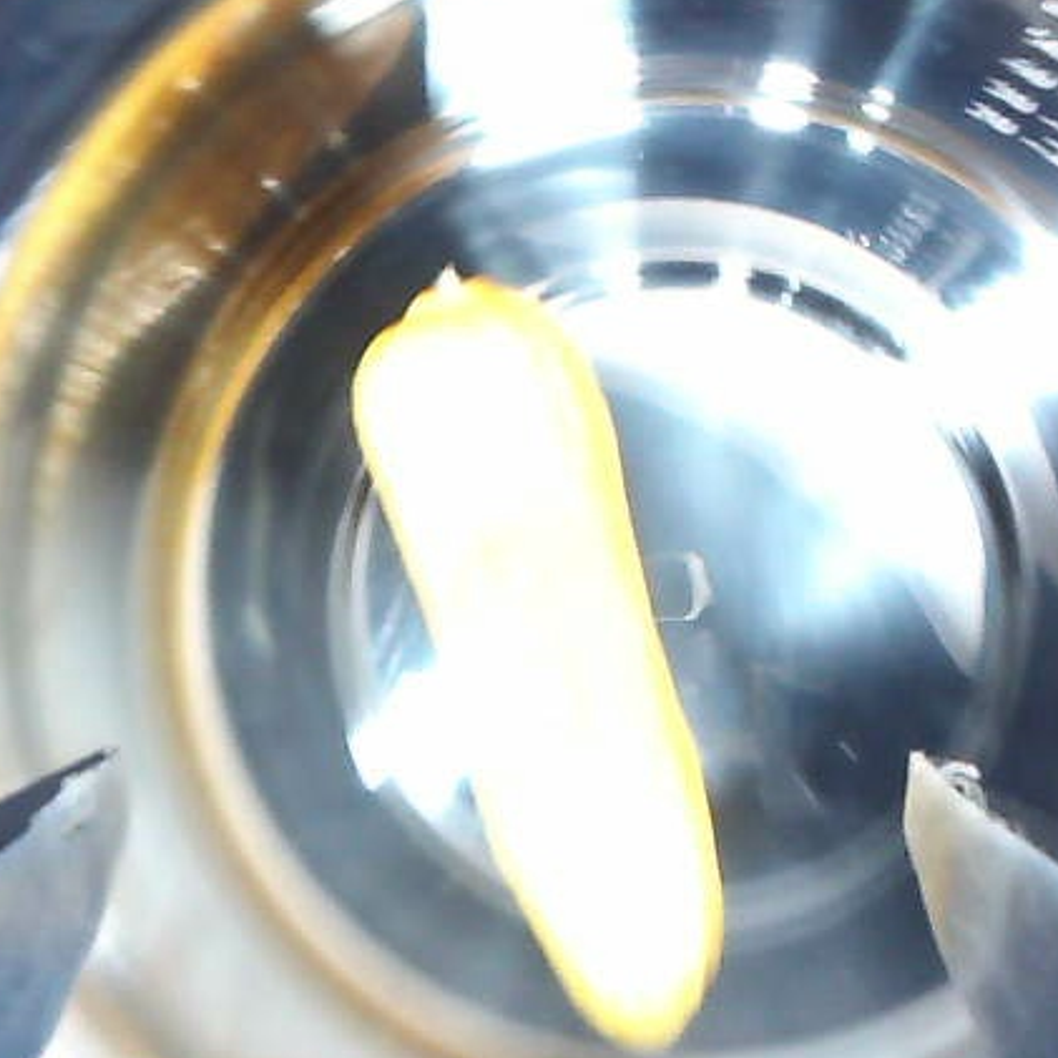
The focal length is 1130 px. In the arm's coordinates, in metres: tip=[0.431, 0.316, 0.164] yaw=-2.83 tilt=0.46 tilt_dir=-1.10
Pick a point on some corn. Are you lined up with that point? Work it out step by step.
Corn: pixel (536, 750)
Spot straight below the gripper: (572, 781)
Gap right in the image ≈ -0.006 m
Gap up in the image ≈ 0.005 m
Image right, in the arm's axes = (cos(yaw), sin(yaw)) = (cos(-2.83), sin(-2.83)) = (-0.952, -0.307)
Image up, in the arm's axes = (-sin(yaw), cos(yaw)) = (0.307, -0.952)
Move = gap right × image right + gap up × image up = -0.006 × (-0.952, -0.307) + 0.005 × (0.307, -0.952) = (0.007, -0.003) m
Goal = tip + move = (0.431, 0.316) + (0.007, -0.003) = (0.438, 0.313) m
Distance to move = √(0.007² + (-0.003)²) = 0.008 m
Lined up (within 0.02 m)? 0.008 < 0.02, so yes
